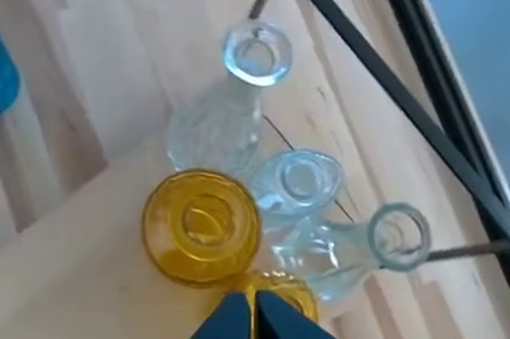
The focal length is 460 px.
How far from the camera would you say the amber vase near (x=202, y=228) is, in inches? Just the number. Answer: 10.1
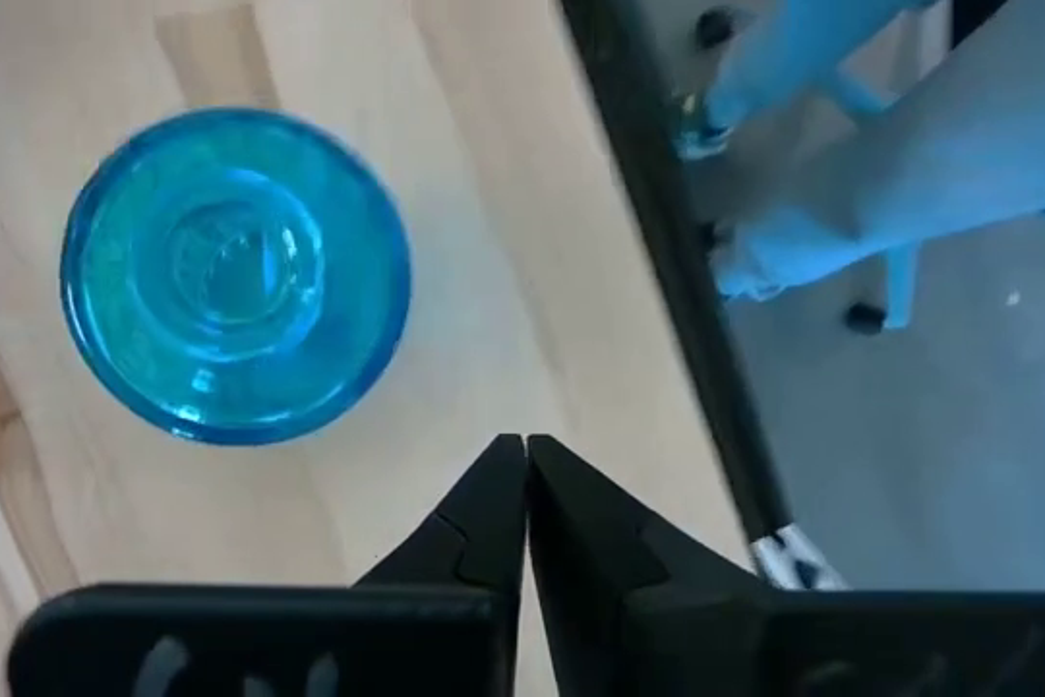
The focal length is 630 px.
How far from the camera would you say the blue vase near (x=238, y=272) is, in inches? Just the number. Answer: 5.0
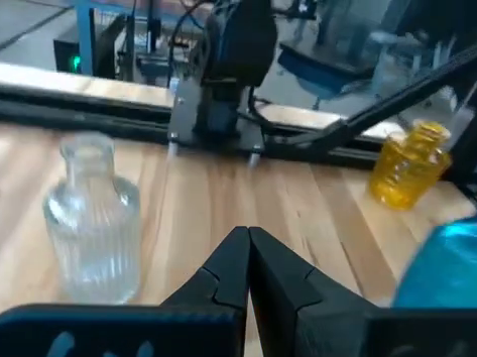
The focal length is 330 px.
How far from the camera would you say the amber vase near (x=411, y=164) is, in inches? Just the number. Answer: 14.6
